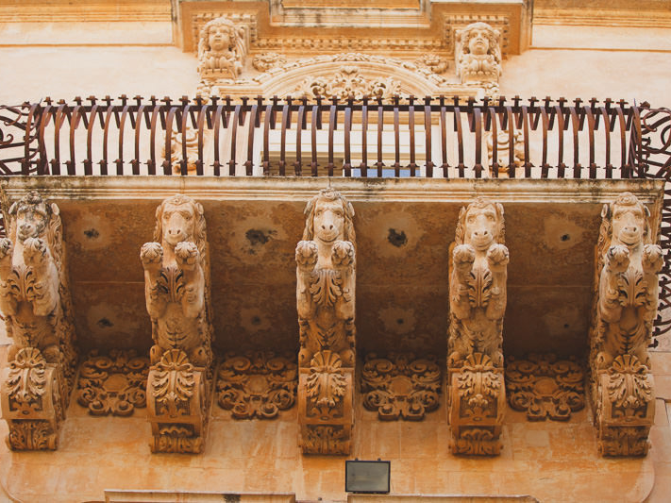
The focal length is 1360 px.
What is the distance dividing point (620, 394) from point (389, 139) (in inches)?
147

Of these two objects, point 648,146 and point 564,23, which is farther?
point 564,23

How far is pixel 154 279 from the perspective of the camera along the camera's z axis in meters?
8.37

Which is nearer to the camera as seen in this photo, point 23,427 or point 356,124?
point 23,427

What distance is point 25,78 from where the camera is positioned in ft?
40.0

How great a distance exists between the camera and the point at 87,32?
1293 cm

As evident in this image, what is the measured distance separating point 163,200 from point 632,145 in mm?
3214

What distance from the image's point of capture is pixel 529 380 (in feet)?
30.2

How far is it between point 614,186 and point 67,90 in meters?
5.40

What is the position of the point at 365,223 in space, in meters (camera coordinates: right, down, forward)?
(0.20, -0.19, 8.88)

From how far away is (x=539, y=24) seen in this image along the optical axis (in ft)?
43.0

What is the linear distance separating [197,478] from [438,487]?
1519 millimetres

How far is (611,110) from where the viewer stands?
9449 mm

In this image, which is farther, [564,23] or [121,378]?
[564,23]

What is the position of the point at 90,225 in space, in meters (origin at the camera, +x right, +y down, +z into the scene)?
(-1.62, -0.17, 8.93)

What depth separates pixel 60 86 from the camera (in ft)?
39.6

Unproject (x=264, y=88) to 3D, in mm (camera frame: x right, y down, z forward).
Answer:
(-614, -1417, 11780)

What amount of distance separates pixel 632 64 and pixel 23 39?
569 cm

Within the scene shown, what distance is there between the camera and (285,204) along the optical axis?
347 inches

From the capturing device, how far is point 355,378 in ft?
30.0

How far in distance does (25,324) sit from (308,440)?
1938mm
